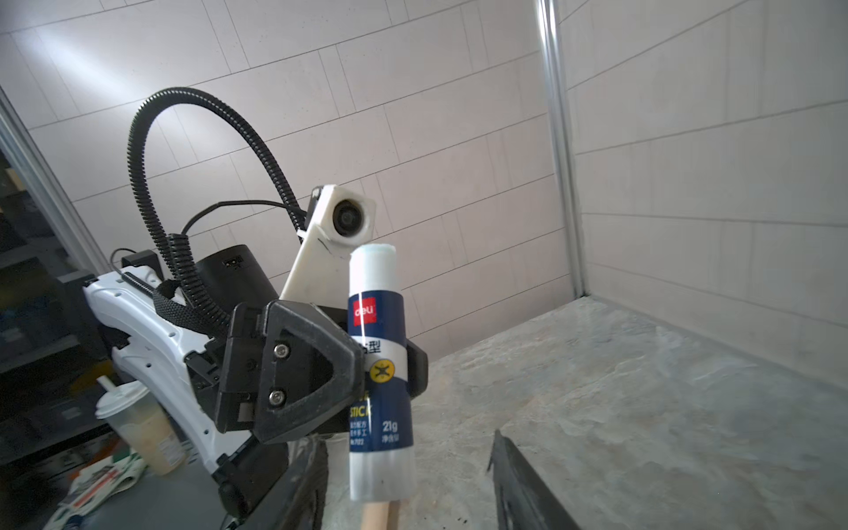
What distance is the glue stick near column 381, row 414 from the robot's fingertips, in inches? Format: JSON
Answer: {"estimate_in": 0.7}
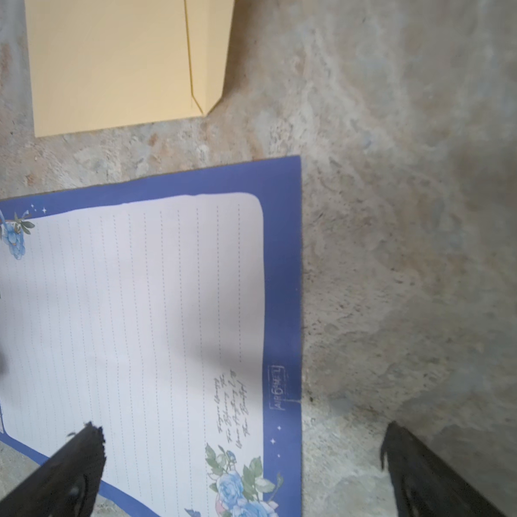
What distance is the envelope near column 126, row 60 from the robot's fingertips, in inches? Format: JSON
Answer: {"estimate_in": 5.9}
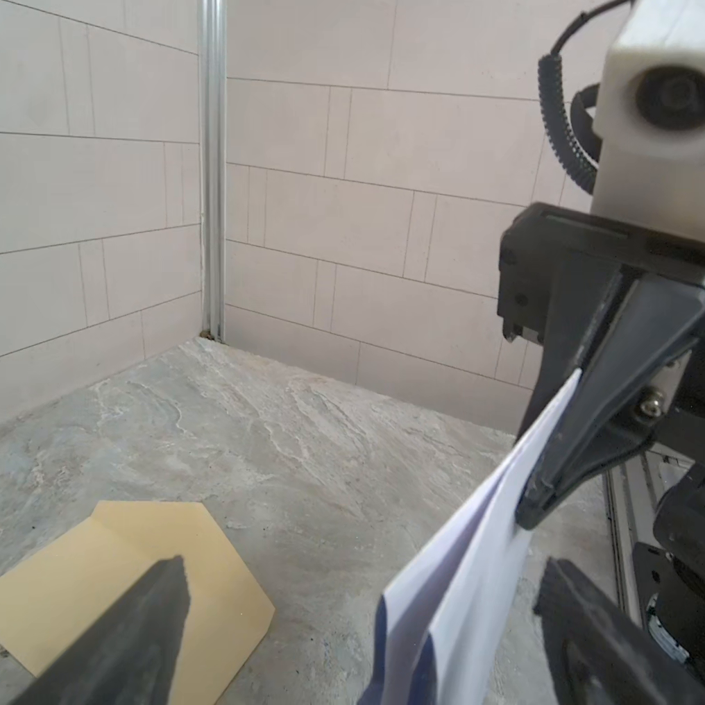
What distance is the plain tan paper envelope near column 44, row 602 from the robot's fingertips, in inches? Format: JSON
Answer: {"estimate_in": 16.7}
